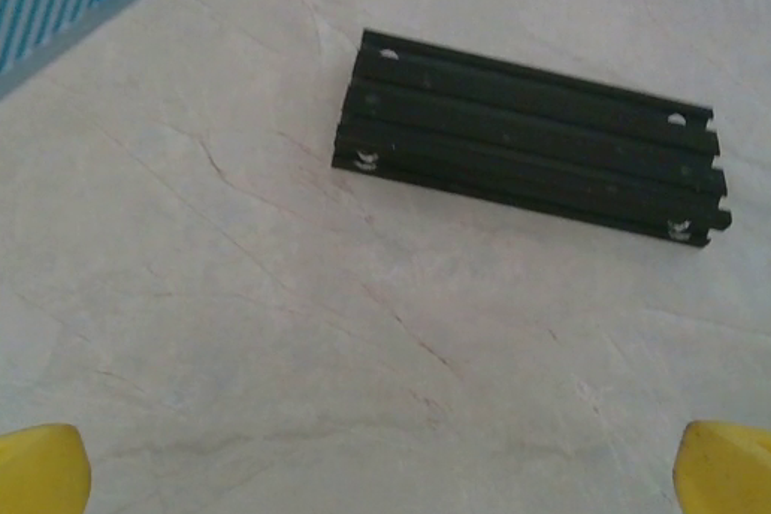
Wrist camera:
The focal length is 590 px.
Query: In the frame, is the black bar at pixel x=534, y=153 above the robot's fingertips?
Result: Yes.
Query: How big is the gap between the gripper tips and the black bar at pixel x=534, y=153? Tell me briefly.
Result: The black bar at pixel x=534, y=153 sits 6.1 in from the gripper's fingertips.
